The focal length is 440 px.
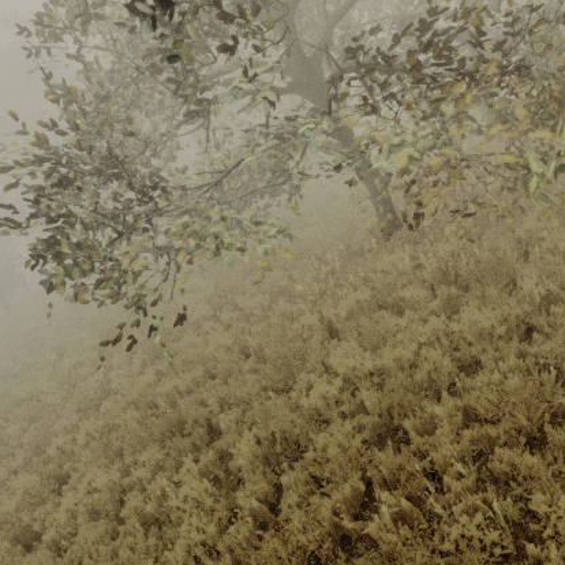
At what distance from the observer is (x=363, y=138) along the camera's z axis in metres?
5.58

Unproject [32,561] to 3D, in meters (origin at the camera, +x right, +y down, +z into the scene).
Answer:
(-3.29, 3.64, 5.76)

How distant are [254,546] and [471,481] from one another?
2424mm

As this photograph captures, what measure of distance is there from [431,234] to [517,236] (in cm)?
140

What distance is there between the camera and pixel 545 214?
6503 millimetres

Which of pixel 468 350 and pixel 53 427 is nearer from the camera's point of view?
pixel 468 350

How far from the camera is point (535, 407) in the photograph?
460 cm

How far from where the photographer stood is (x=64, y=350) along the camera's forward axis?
48.7ft

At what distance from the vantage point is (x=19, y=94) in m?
31.8

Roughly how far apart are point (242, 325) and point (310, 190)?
36.6ft

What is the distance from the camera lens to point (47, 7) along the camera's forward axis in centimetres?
643

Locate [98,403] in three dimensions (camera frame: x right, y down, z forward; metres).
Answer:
(-4.23, 2.75, 9.97)

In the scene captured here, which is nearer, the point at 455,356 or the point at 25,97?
the point at 455,356

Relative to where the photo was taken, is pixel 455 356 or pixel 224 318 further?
pixel 224 318

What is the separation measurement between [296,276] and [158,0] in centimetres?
824

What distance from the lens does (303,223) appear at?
15.1m

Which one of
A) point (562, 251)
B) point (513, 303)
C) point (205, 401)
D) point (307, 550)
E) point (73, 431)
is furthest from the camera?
point (73, 431)

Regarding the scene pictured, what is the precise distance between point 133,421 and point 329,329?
12.7 feet

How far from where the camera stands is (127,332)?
13844 millimetres

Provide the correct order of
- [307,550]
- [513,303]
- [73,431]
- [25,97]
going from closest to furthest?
[307,550] < [513,303] < [73,431] < [25,97]

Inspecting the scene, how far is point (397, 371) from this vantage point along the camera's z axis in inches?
235

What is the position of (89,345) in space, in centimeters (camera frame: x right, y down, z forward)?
(-584, 189, 1299)

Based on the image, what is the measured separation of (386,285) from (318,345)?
177 centimetres
